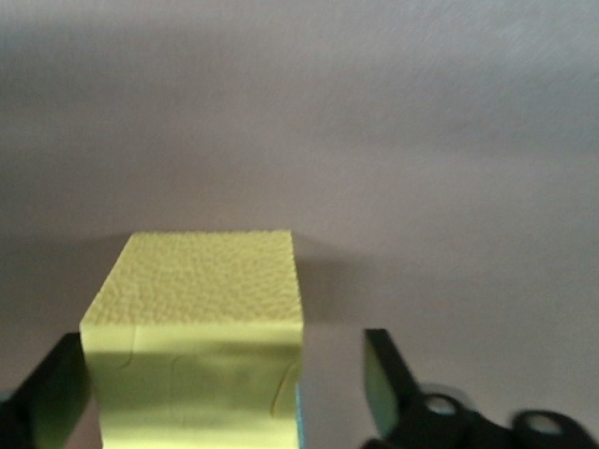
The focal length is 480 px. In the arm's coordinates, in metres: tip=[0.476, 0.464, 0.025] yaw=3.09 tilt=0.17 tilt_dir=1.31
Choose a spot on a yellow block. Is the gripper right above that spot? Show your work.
Yellow block: pixel (203, 342)
Where the gripper would land: (228, 338)
Error right in the picture ≈ -0.002 m
Error up in the picture ≈ 0.024 m
Picture right, in the arm's axes = (cos(yaw), sin(yaw)) = (cos(3.09), sin(3.09)) = (-0.999, 0.052)
Picture up, in the arm's axes = (-sin(yaw), cos(yaw)) = (-0.052, -0.999)
Move = error right * picture right + error up * picture up = -0.002 * (-0.999, 0.052) + 0.024 * (-0.052, -0.999) = (0.001, -0.024) m
Goal = tip + move = (0.476, 0.464) + (0.001, -0.024) = (0.477, 0.440) m
Length of the move = sqrt(0.001^2 + (-0.024)^2) = 0.024 m
Lined up (within 0.02 m)? 0.024 >= 0.02, so no
